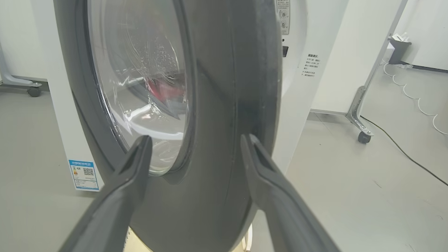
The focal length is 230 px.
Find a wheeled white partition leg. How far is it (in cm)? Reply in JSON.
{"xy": [352, 116], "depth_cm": 115.6}
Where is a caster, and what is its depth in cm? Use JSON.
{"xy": [362, 137], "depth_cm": 106.1}
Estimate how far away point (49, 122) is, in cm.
94.3
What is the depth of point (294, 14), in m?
0.41
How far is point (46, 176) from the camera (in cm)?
69.2
